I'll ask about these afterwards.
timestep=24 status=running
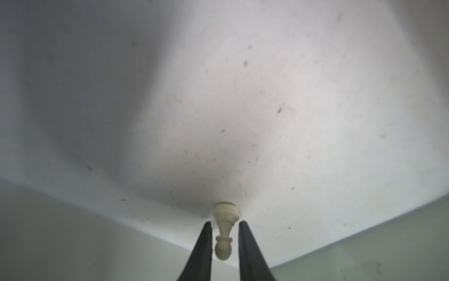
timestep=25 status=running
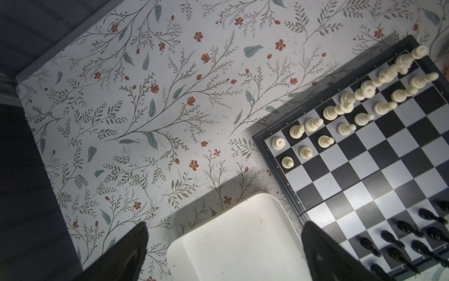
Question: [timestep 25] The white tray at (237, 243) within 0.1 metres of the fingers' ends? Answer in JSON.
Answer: {"result": false}

